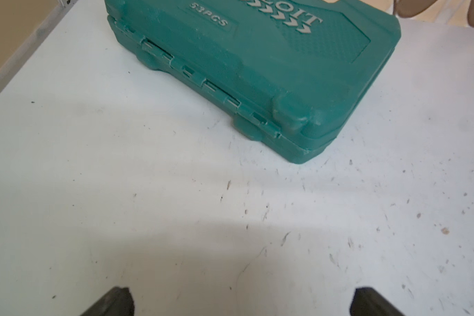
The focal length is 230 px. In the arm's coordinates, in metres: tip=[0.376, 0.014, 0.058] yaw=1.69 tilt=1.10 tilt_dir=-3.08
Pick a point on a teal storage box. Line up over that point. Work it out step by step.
Teal storage box: pixel (284, 56)
Going straight down, the gripper lands at: (233, 311)
Offset right in the picture ~ 0.031 m
Offset up in the picture ~ 0.150 m
Picture right, in the arm's axes = (cos(yaw), sin(yaw)) = (cos(1.69), sin(1.69)) = (-0.119, 0.993)
Picture up, in the arm's axes = (-sin(yaw), cos(yaw)) = (-0.993, -0.119)
Move = offset right * picture right + offset up * picture up = 0.031 * (-0.119, 0.993) + 0.150 * (-0.993, -0.119) = (-0.153, 0.013) m
Target = tip + move = (0.376, 0.014) + (-0.153, 0.013) = (0.223, 0.027) m
Distance to move = sqrt((-0.153)**2 + 0.013**2) = 0.154 m
Already lined up (within 0.02 m)? 0.154 >= 0.02, so no
